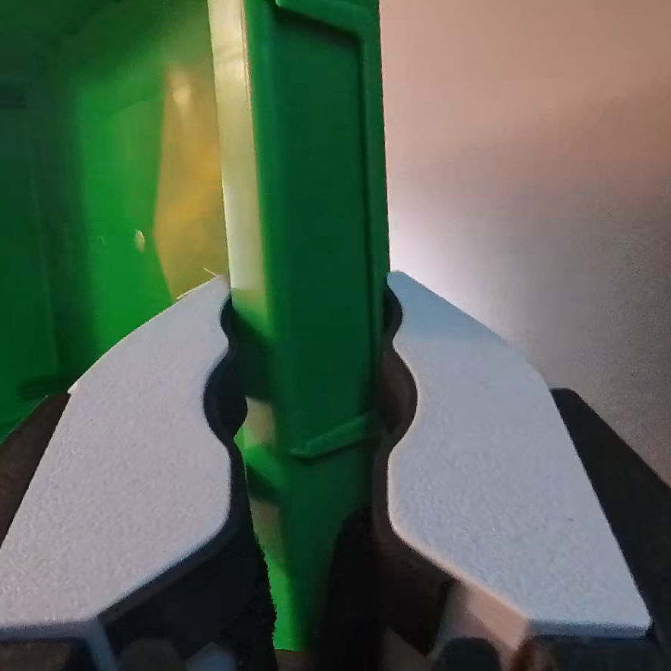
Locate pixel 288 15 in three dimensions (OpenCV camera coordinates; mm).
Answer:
(-8, -51, 98)

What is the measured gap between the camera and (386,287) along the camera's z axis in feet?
0.395

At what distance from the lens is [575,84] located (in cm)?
24.8

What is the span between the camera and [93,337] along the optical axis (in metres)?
0.300

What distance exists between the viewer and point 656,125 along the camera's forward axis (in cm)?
21.9

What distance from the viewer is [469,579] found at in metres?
0.067

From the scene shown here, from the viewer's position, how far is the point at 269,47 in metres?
0.096

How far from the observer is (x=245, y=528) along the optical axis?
75 mm

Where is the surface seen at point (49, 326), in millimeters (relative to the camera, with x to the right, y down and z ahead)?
(-161, -5, 337)

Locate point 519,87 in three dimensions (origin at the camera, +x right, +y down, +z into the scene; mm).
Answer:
(80, -109, 273)

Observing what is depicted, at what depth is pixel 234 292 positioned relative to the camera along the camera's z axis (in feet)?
0.366

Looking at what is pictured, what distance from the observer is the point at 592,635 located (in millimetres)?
63
